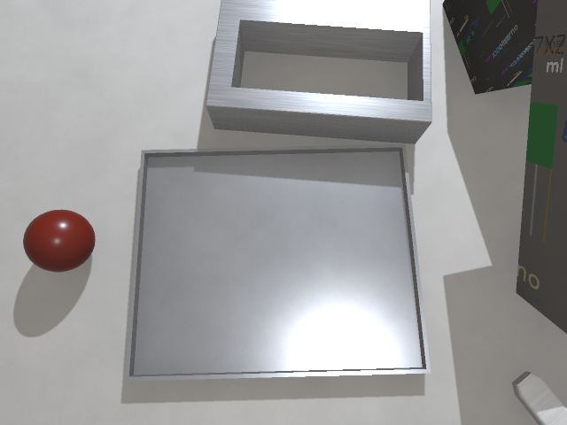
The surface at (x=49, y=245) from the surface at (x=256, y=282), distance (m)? 0.126 m
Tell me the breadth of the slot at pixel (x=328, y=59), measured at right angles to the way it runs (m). 0.054 m
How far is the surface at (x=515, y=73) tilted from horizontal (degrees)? 90°
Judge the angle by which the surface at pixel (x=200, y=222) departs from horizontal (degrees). 0°
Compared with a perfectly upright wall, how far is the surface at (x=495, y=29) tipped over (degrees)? 0°
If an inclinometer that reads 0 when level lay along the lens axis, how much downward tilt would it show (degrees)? 76°
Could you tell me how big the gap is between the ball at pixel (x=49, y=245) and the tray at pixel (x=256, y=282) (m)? 0.025 m
